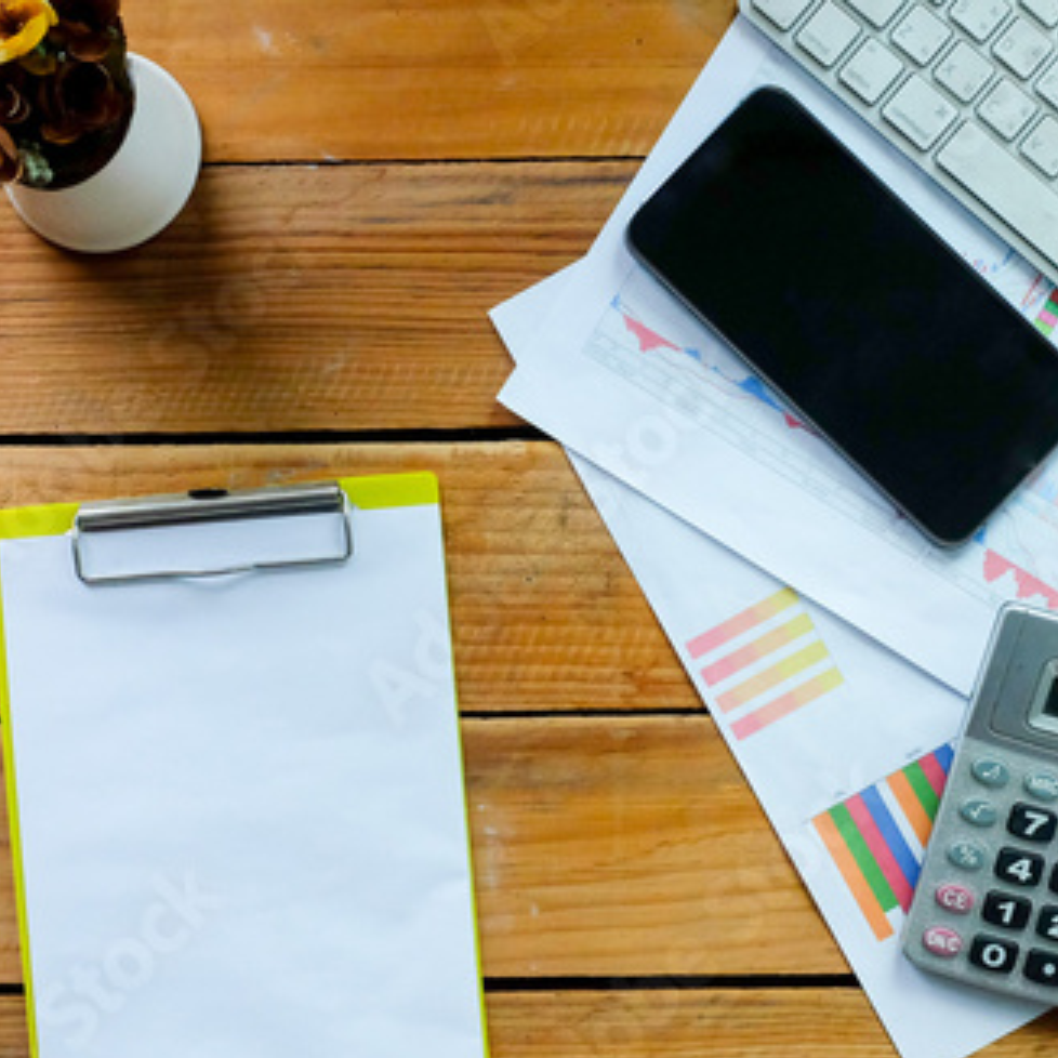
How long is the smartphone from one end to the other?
0.147 m
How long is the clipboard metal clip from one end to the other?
0.089 m
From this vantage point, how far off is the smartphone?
0.689 m
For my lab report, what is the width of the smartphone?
0.070 m
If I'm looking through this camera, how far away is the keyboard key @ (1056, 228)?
0.682 m
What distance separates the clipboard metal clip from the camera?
0.690 m
